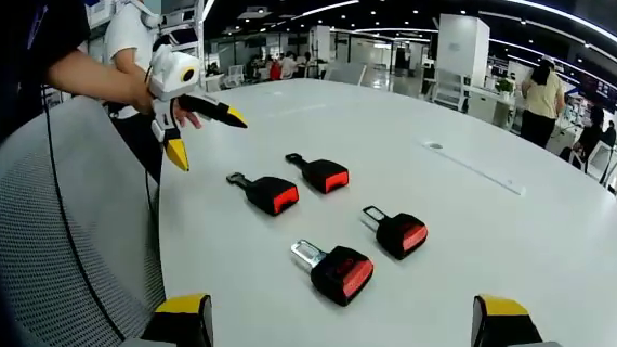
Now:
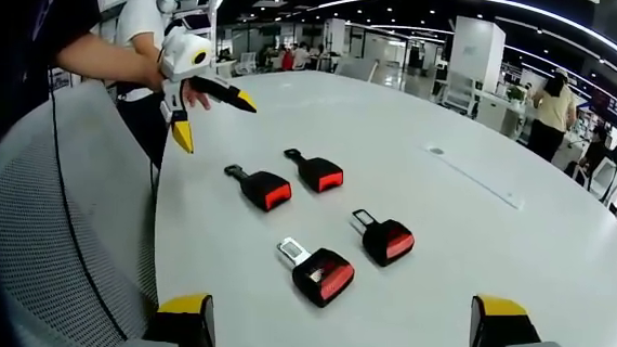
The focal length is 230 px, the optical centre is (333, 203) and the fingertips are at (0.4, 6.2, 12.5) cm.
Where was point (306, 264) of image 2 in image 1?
[324, 263]
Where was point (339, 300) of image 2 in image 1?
[361, 297]
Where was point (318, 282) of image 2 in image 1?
[339, 280]
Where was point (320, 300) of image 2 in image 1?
[343, 299]
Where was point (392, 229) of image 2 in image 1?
[404, 222]
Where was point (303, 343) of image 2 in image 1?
[328, 343]
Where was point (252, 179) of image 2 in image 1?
[257, 185]
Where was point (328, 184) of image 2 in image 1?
[334, 185]
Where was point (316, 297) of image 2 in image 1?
[338, 296]
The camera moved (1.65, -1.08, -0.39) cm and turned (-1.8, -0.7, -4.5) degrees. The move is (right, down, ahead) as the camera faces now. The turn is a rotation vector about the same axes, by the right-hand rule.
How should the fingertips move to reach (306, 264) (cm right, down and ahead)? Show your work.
Match in image 1: (324, 263)
Lens distortion: small
With the camera's turn undone = (324, 263) rotated by (1.8, 0.7, 4.5) degrees = (323, 255)
Shift in x = 323 − 306 = 17 px
Pixels from centre = 323 − 333 = -10 px
Depth = (focal length × move right − pixels from centre × move ahead) ÷ shift = (230 × 1.65 − (-10) × (-0.39)) ÷ 17 = (379.5 − 3.9) ÷ 17 = 375.6 ÷ 17 = 22.1 cm
Right of the camera = (x − centre x) × depth ÷ focal length = (306 − 333) × 22.1 ÷ 230 = -2.6 cm
Down from the camera = (y − centre y) × depth ÷ focal length = (264 − 203) × 22.1 ÷ 230 = 5.9 cm
Offset = (right, down, depth) − fingertips = (-2.6, 5.9, 22.1) − (0.4, 6.2, 12.5) = (-3.0, -0.3, 9.6) cm
Would the fingertips close on that exact spot? no
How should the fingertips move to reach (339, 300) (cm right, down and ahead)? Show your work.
Match in image 1: (361, 297)
Lens distortion: too large to triangulate
Depth by eye ≈ 22.0 cm
Right of the camera ≈ 0.6 cm
Down from the camera ≈ 10.0 cm
Offset = (right, down, depth) − fingertips = (0.6, 10.0, 22.0) − (0.4, 6.2, 12.5) = (0.2, 3.8, 9.5) cm
Would the fingertips close on that exact spot? no
